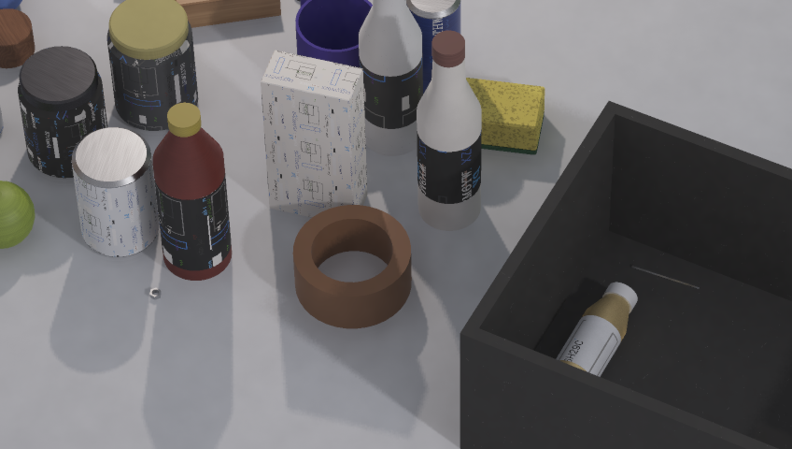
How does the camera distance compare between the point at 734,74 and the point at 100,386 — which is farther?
the point at 734,74

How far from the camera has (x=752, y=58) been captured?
10.748 ft

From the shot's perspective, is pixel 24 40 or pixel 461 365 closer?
pixel 461 365

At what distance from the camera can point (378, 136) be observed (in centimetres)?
318.4

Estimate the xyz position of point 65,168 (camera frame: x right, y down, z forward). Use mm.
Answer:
(-317, -53, 3173)

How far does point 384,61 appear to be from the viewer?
309.8cm

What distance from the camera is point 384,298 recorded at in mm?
3049

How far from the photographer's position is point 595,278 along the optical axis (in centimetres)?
309.9

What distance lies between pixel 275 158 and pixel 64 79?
21.4 centimetres

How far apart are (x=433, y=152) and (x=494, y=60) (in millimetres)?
249

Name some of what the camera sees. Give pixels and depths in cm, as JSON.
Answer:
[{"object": "jar", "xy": [59, 106], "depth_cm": 310.8}, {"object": "bottle", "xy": [191, 197], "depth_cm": 301.5}]

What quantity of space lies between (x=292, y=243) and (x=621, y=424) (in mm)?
448

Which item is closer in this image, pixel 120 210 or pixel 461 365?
pixel 461 365

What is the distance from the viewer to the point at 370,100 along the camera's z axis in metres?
3.151

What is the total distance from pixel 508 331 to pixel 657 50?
18.28 inches

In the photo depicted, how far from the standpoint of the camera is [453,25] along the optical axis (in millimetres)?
3159

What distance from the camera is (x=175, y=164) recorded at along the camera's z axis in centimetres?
299.5

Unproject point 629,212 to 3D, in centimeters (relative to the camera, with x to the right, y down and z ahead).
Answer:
(21.9, -1.1, 310.0)
